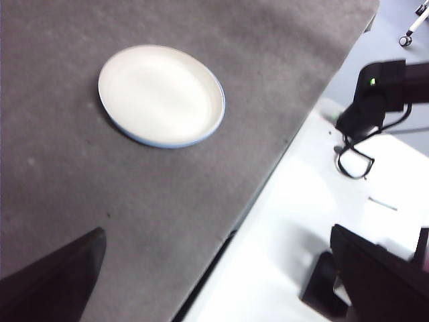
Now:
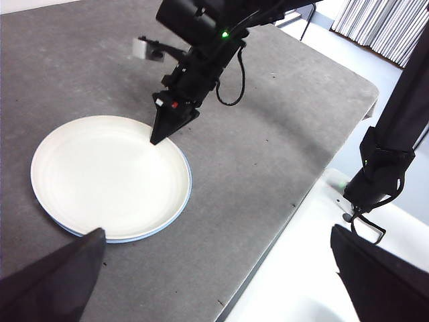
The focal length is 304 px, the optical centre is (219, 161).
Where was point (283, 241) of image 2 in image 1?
[276, 178]
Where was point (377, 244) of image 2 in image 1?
[366, 175]
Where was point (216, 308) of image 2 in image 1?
[216, 244]
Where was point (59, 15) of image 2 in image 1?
out of view
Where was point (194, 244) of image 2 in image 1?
[192, 189]
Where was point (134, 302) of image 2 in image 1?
[142, 246]
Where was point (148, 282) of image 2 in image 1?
[152, 227]
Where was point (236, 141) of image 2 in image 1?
[227, 77]
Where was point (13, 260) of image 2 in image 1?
[23, 220]
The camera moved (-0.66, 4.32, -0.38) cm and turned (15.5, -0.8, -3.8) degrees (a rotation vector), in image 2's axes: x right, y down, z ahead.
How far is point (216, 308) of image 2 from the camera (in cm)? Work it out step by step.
Same point in image 1: (216, 244)
Lens distortion: small
Corrected for the turn = (216, 244) rotated by (-15.5, 0.8, 3.8) degrees = (211, 342)
Parallax in y = 342 − 308 = 34 px
Pixels from centre = 342 − 161 = 181 px
Depth = (focal length × move down − pixels from centre × move ahead) ÷ parallax = (304 × 4.32 − 181 × (-0.38)) ÷ 34 = (1313.28 − (-68.78)) ÷ 34 = 1382.06 ÷ 34 = 40.6 cm
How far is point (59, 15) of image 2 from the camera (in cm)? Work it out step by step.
Same point in image 1: out of view, so can't triangulate
Depth by eye ≈ 76.7 cm
